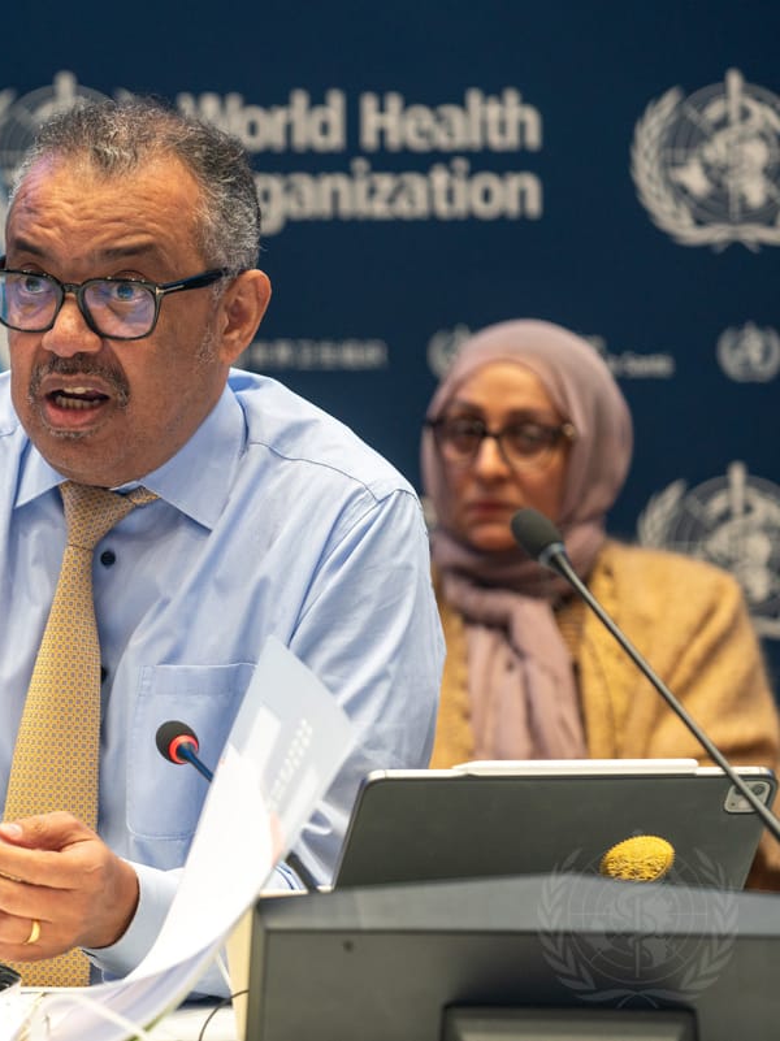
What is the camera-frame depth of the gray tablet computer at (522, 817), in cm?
481.7
